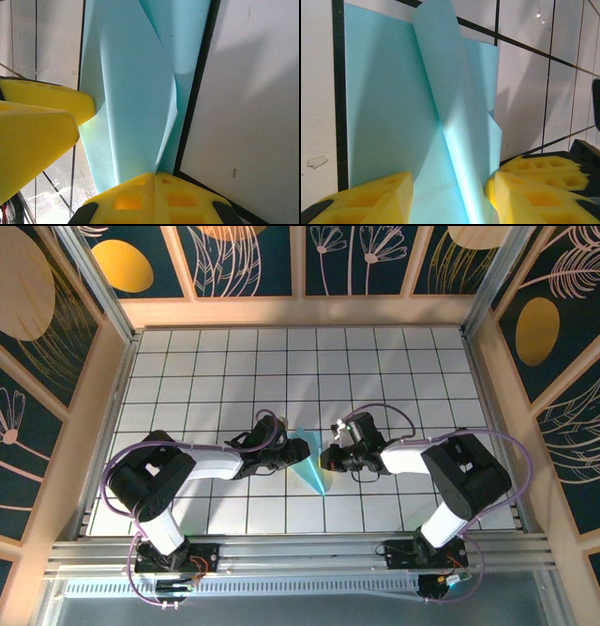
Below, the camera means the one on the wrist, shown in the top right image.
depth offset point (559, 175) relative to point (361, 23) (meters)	0.049
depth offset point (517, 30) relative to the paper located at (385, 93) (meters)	0.067
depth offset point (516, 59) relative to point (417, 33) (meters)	0.068
